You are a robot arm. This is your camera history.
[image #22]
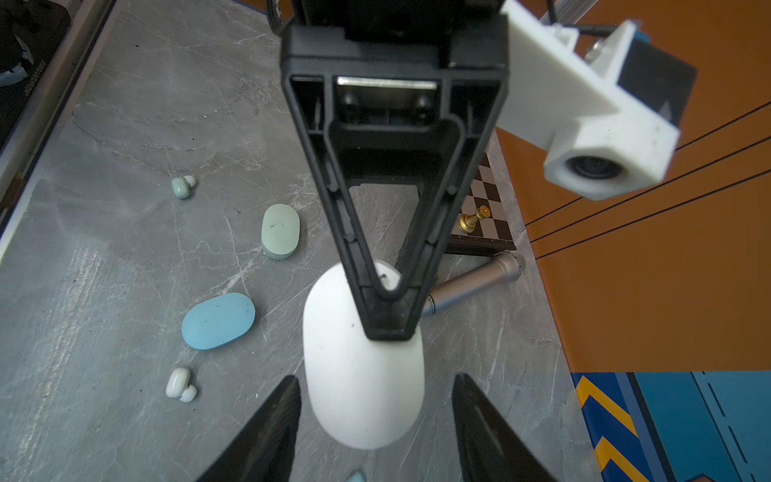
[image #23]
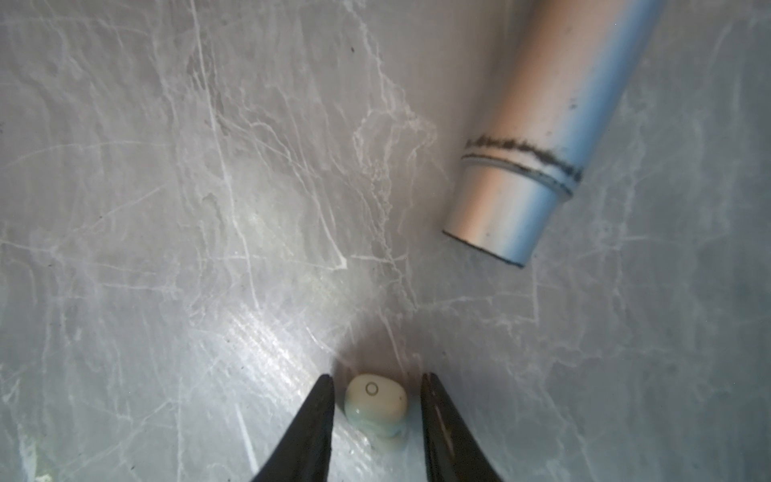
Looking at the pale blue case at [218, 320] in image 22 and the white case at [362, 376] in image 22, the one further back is the pale blue case.
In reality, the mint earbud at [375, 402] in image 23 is 0.02 metres wide.
